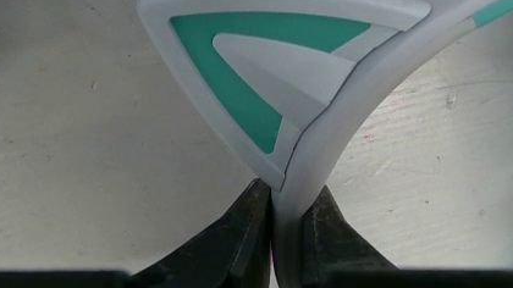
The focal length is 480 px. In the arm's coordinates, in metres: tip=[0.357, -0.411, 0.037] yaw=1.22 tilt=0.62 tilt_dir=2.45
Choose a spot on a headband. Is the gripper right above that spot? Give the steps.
Headband: at (290, 208)
Going straight down, the gripper lands at: (283, 175)
Offset right in the image ~ -0.006 m
Offset up in the image ~ 0.011 m (measured parallel to the ground, though from here the point appears below the landing spot)
Image right, in the arm's axes = (cos(yaw), sin(yaw)) = (cos(1.22), sin(1.22)) = (0.344, 0.939)
Image up, in the arm's axes = (-sin(yaw), cos(yaw)) = (-0.939, 0.344)
Move = offset right * image right + offset up * image up = -0.006 * (0.344, 0.939) + 0.011 * (-0.939, 0.344) = (-0.012, -0.002) m
Target = tip + move = (0.357, -0.411) + (-0.012, -0.002) = (0.345, -0.413) m
Distance to move = sqrt((-0.012)**2 + (-0.002)**2) = 0.012 m
Lined up (within 0.02 m)? 0.012 < 0.02, so yes
